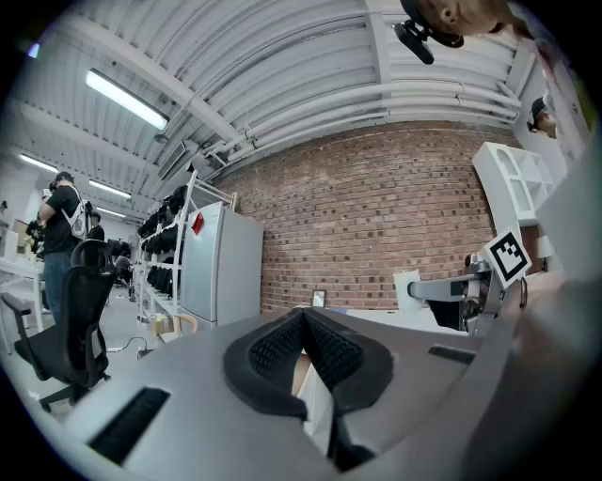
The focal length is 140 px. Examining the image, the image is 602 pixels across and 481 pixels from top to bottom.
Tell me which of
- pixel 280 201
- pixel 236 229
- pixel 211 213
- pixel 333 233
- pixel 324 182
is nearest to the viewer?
pixel 211 213

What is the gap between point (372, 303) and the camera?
3.149 ft

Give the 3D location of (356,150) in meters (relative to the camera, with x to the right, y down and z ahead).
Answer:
(0.539, -0.905, 1.242)

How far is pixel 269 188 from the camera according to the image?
157.9 cm

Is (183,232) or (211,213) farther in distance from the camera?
(183,232)

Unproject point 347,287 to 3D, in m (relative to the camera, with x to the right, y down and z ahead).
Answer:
(0.355, 0.367, 1.061)

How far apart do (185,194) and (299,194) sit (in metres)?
1.14

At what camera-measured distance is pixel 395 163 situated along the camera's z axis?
3.495 feet

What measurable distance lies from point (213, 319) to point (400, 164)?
193.0 centimetres

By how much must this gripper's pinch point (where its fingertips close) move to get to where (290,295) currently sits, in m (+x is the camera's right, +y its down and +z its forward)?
(-0.118, 0.446, 1.124)

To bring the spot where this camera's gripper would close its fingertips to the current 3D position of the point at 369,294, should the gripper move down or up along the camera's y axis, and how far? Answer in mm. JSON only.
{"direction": "down", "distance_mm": 358}

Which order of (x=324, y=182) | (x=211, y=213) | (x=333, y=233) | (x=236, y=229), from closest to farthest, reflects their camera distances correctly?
1. (x=211, y=213)
2. (x=236, y=229)
3. (x=333, y=233)
4. (x=324, y=182)

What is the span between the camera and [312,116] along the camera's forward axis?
120.9 centimetres

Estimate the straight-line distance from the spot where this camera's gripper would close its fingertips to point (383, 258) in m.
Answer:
1.08

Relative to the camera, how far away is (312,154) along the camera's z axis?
4.718 feet

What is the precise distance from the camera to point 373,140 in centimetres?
118.3

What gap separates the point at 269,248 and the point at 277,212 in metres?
0.38

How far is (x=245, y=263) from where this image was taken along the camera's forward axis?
1146 millimetres

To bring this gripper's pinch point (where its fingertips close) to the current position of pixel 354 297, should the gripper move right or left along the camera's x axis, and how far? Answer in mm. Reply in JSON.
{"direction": "right", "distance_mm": 393}

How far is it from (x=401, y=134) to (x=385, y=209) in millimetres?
888

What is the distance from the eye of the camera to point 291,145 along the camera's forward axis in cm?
159.6

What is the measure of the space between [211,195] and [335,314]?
180.4 centimetres

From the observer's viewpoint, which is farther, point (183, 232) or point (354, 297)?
point (183, 232)

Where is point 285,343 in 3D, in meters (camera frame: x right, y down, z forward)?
(-0.011, 0.068, 0.081)

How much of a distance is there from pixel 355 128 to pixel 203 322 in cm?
229.2

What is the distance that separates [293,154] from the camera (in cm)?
154.8
